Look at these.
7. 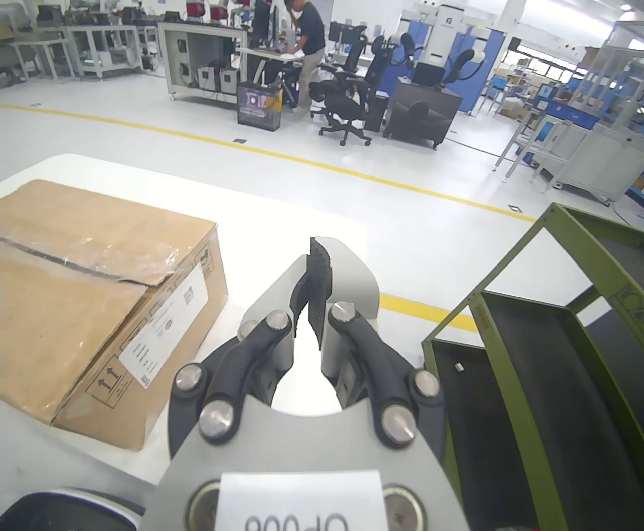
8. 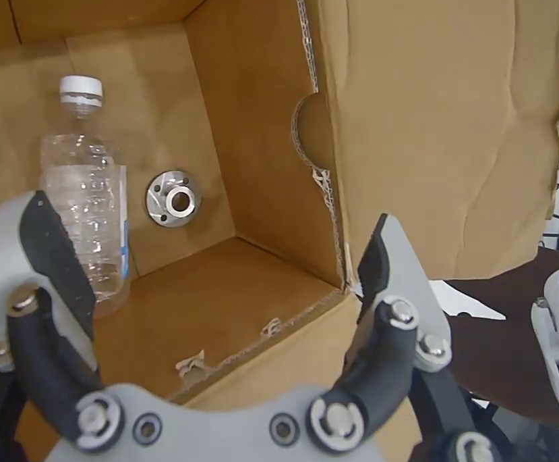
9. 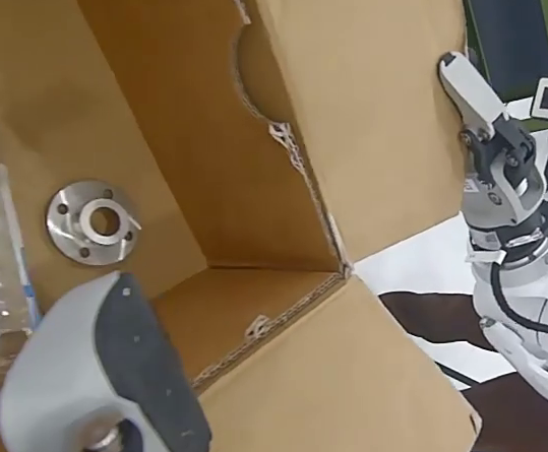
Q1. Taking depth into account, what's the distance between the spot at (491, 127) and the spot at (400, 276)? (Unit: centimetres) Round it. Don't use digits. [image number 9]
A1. One hundred forty-four centimetres

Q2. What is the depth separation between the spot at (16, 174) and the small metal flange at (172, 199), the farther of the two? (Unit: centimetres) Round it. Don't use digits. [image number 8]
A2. Eight centimetres

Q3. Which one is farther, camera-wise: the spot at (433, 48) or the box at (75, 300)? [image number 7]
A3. The spot at (433, 48)

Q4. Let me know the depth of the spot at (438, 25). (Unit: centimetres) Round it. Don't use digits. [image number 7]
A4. Two hundred sixty-nine centimetres

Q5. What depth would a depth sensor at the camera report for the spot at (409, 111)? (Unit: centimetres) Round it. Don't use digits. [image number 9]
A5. Twenty-eight centimetres

